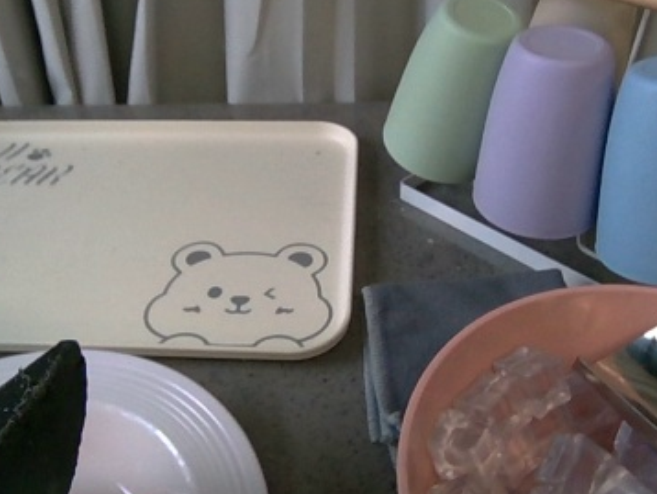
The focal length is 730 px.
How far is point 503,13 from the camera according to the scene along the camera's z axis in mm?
419

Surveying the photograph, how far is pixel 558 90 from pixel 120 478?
287 mm

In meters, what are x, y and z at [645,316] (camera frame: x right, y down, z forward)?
(0.134, 0.029, 0.309)

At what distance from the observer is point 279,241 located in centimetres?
51.0

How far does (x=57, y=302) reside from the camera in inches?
18.37

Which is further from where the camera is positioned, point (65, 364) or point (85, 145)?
point (85, 145)

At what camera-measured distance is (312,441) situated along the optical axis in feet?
1.240

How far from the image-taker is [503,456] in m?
0.284

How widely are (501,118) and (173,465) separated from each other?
0.246 m

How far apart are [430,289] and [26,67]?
1.503 ft

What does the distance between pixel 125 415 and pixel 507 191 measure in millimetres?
236

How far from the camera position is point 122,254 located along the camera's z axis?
503 mm

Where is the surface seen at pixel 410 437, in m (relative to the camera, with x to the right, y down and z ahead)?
(0.029, 0.067, 0.260)

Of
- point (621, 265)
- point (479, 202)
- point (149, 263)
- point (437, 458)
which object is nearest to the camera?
point (437, 458)

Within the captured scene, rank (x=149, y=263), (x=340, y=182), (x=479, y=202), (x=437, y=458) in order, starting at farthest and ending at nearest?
(x=340, y=182) > (x=149, y=263) > (x=479, y=202) > (x=437, y=458)

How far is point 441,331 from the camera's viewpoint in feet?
1.357

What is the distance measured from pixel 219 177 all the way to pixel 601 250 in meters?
0.302

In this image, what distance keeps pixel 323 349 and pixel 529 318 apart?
147 millimetres

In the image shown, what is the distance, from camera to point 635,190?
0.367 m

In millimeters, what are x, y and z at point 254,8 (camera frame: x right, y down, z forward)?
(-63, -203, 609)

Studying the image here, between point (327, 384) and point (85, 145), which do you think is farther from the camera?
point (85, 145)

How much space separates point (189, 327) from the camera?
443 mm

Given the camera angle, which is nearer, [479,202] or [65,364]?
[65,364]
